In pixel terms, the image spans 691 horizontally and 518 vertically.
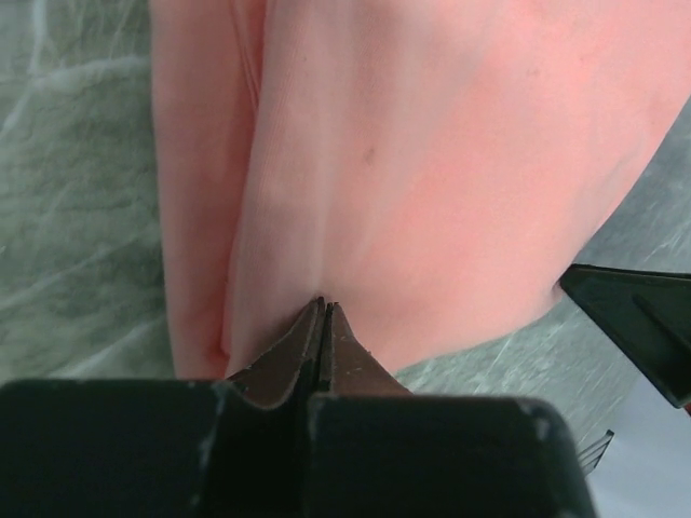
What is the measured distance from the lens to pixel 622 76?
20.1cm

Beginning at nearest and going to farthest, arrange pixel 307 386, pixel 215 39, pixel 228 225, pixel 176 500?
pixel 176 500, pixel 307 386, pixel 215 39, pixel 228 225

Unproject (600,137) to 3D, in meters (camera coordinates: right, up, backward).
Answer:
(0.131, 0.064, -0.214)

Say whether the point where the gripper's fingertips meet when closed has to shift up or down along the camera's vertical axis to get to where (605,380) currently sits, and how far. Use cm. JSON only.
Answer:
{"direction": "down", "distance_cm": 12.4}

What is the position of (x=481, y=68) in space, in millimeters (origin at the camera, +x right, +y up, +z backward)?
(49, 70, -151)

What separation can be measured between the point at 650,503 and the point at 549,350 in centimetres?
51.2

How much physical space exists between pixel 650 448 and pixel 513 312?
0.61 meters

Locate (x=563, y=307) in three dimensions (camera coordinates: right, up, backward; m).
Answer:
(0.170, -0.035, -0.325)

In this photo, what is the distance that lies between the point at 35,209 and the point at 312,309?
0.255 feet

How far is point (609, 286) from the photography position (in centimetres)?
22.5

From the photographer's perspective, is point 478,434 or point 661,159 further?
point 661,159

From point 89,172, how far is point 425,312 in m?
0.14

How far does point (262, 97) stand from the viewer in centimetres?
11.7

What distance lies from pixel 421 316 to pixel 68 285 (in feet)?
0.43

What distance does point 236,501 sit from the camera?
0.140ft

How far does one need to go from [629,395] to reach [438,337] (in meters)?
0.61

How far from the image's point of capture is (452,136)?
160 millimetres

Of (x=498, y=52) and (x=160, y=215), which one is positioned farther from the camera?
(x=498, y=52)

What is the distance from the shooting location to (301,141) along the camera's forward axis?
0.406 feet

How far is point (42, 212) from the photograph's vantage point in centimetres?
10.4

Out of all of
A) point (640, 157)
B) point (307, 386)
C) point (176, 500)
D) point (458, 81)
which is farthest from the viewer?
point (640, 157)

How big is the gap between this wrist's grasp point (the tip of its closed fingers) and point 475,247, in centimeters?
8.0

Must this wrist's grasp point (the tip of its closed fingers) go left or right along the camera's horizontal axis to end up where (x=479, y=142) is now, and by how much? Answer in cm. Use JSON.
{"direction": "right", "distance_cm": 6.0}

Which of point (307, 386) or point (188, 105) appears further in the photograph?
point (188, 105)

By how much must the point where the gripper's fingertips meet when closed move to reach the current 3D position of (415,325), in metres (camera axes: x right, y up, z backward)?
(0.037, -0.011, -0.038)

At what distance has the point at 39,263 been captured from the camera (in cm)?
10.8

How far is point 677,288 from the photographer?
0.21m
